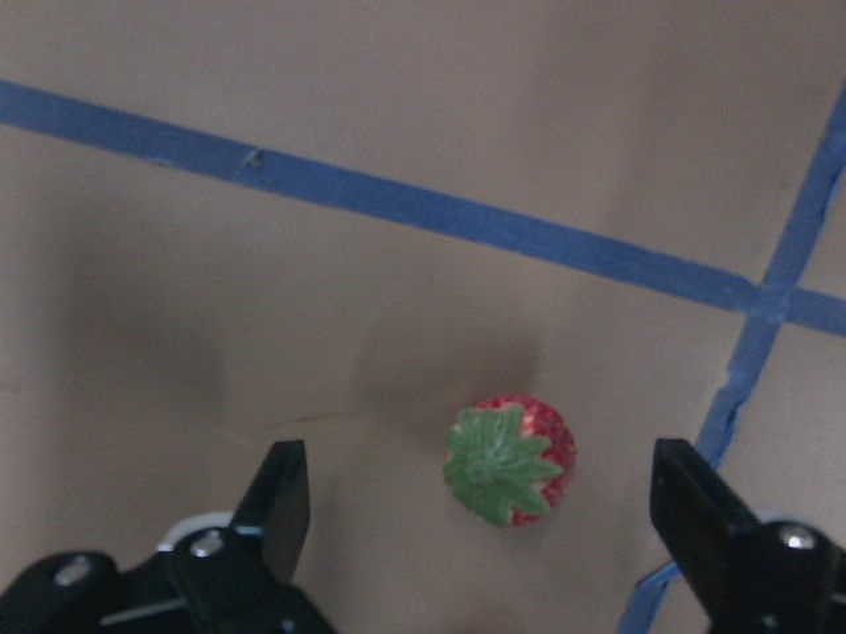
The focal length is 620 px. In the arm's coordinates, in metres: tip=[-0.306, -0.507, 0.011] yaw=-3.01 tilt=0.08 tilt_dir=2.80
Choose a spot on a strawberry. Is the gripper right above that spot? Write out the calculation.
Strawberry: at (509, 469)
Spot straight below the gripper: (478, 464)
Error right in the picture ~ 0.006 m
Error up in the picture ~ 0.007 m
Picture right, in the arm's axes = (cos(yaw), sin(yaw)) = (cos(-3.01), sin(-3.01)) = (-0.991, -0.131)
Picture up, in the arm's axes = (-sin(yaw), cos(yaw)) = (0.131, -0.991)
Move = error right * picture right + error up * picture up = 0.006 * (-0.991, -0.131) + 0.007 * (0.131, -0.991) = (-0.005, -0.008) m
New position = tip + move = (-0.306, -0.507) + (-0.005, -0.008) = (-0.311, -0.515) m
Distance to move = sqrt((-0.005)**2 + (-0.008)**2) = 0.009 m
Lined up (within 0.02 m)? 0.009 < 0.02, so yes
